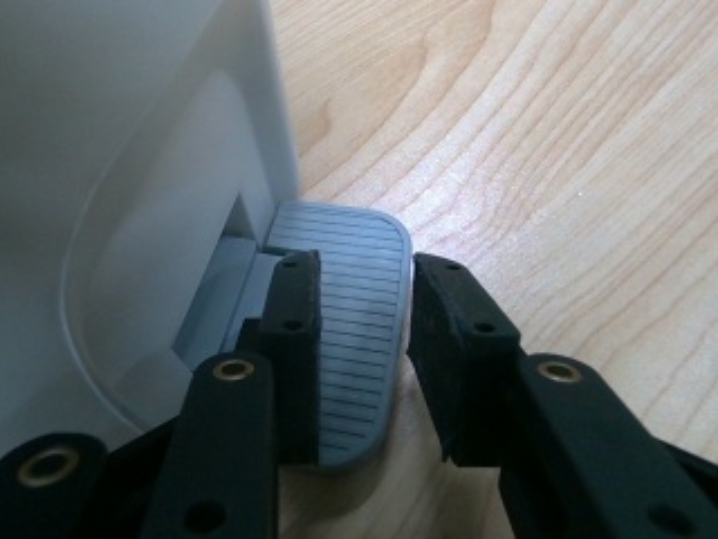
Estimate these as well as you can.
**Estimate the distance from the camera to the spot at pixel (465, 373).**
~0.073 metres.

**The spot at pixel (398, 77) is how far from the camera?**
~0.183 metres.

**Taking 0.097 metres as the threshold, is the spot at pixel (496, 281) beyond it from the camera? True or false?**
True.

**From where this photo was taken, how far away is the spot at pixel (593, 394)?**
~0.065 metres.

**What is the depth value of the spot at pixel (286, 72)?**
~0.193 metres.

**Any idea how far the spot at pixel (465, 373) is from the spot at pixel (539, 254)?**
~0.072 metres.

